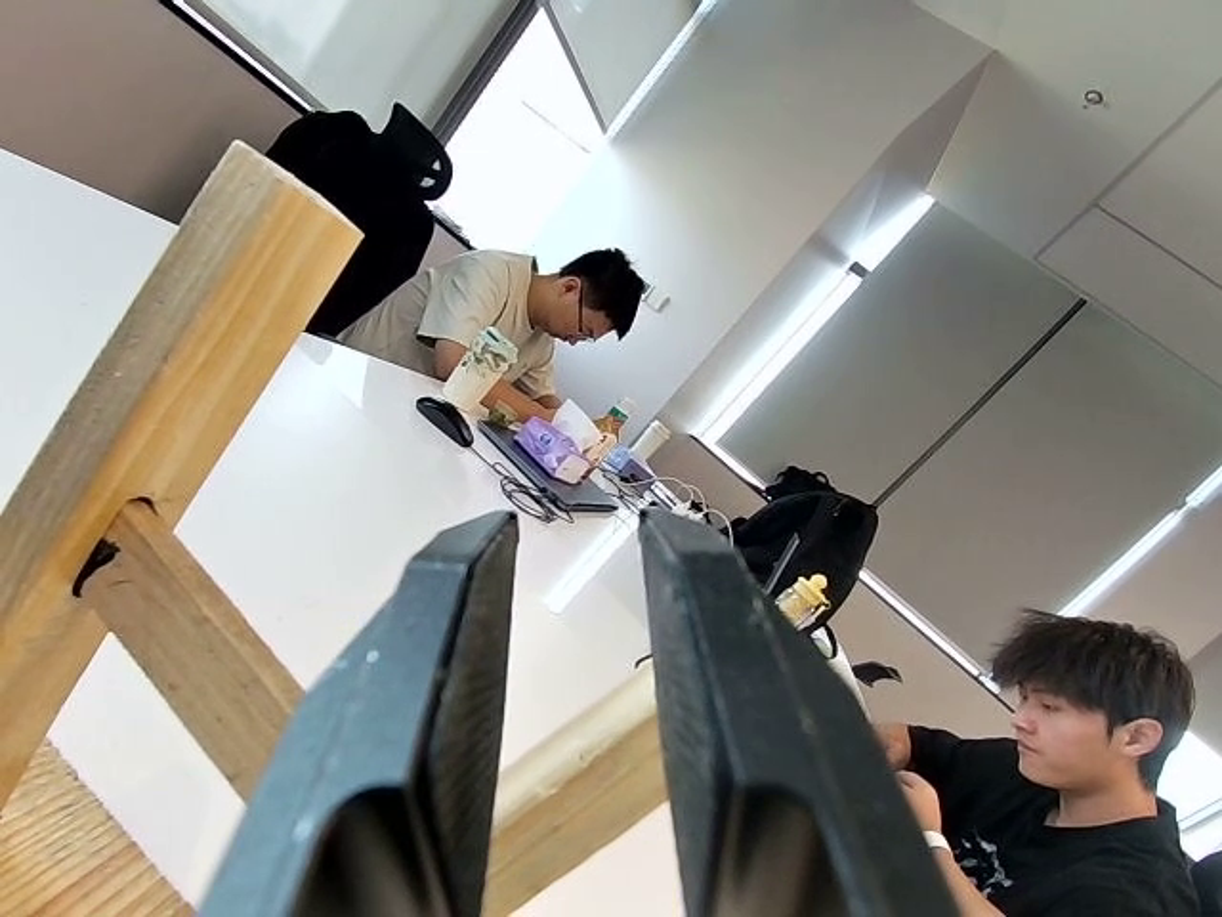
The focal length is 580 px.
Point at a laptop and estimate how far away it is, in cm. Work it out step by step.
Location: (579, 497)
Edges: (483, 435), (604, 513)
Span in pixels = sqrt((604 - 483)^2 + (513 - 435)^2) = 144 px
Actual span ≈ 27.8 cm
Depth = focal length * actual span / span in pixels = 580 * 27.8 / 144 = 112.0 cm
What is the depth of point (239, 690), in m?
0.139
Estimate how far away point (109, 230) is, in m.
0.633
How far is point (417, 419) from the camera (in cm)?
85.1
